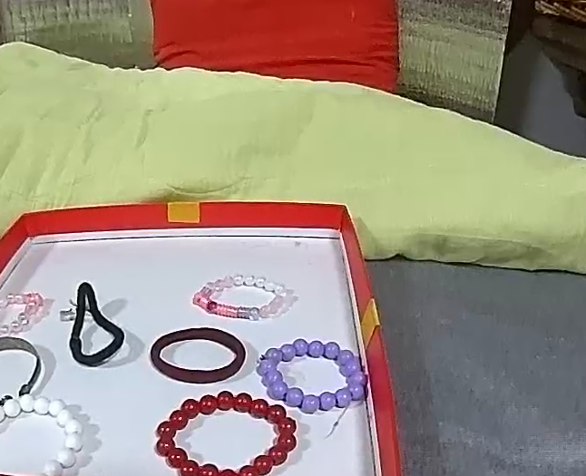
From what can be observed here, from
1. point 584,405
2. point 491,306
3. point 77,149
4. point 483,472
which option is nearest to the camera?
point 483,472

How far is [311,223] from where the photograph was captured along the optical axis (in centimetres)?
43.9

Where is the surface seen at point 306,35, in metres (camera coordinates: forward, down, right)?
(0.876, -0.336, 0.029)

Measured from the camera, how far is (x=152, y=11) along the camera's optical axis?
93.2 cm

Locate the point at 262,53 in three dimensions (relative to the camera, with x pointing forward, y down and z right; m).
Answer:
(0.883, -0.306, -0.041)

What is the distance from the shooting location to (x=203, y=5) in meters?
0.893

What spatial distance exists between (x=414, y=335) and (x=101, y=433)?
8.28 inches

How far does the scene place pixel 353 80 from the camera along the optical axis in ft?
2.848

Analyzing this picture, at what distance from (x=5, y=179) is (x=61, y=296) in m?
0.141

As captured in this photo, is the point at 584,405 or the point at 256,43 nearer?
the point at 584,405

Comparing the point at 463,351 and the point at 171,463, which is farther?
the point at 463,351

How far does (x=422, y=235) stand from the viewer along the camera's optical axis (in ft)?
1.450

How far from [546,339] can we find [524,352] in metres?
0.033

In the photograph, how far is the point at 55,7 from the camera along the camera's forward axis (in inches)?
36.99

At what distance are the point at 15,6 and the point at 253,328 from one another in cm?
93.5

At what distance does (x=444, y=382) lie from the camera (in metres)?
0.323

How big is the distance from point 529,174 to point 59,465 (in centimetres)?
42.4

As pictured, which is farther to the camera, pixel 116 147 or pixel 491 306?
pixel 116 147

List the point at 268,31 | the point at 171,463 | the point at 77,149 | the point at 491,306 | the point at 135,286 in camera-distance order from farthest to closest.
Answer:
the point at 268,31 > the point at 77,149 > the point at 491,306 > the point at 135,286 > the point at 171,463

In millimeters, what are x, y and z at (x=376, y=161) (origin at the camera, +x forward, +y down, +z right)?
(476, -67, 72)

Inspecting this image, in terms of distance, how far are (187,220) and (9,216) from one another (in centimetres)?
15.1

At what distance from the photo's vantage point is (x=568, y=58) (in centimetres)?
82.8

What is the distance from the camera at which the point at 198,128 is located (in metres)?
0.485
